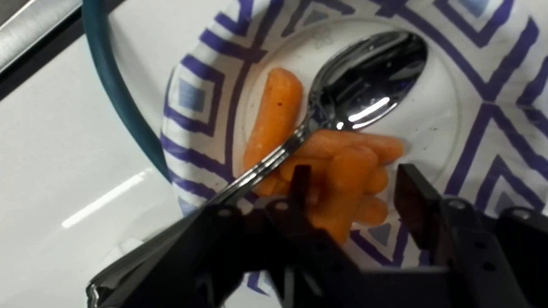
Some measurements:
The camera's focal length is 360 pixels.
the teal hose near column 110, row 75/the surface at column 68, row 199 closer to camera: The teal hose near column 110, row 75
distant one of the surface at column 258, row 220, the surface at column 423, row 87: The surface at column 423, row 87
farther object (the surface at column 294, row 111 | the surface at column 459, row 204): The surface at column 294, row 111
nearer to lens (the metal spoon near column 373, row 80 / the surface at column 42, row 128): The metal spoon near column 373, row 80
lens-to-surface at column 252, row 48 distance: 14.1 cm
